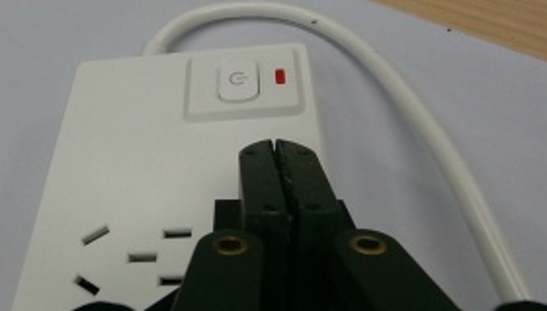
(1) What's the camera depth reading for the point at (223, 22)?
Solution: around 193 mm
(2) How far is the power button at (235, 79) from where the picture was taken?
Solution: around 139 mm
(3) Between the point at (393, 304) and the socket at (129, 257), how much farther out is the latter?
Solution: around 51 mm
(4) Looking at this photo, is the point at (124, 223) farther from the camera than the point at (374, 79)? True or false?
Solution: false
